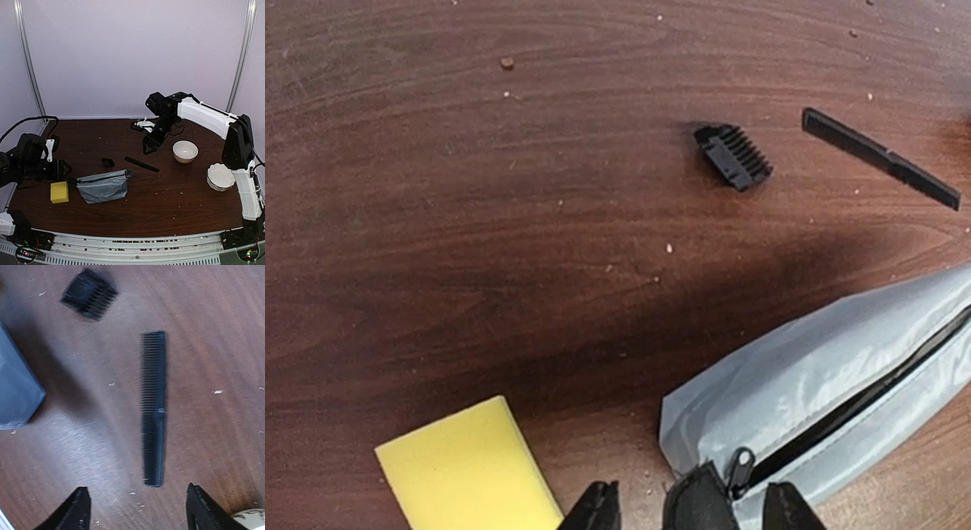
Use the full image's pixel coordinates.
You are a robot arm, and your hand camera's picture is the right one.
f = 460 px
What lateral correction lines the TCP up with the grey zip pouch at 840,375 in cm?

6.0 right

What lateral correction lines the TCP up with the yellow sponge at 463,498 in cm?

10.6 left

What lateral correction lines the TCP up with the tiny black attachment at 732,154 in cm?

2.7 right

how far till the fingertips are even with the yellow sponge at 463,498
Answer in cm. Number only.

5.4

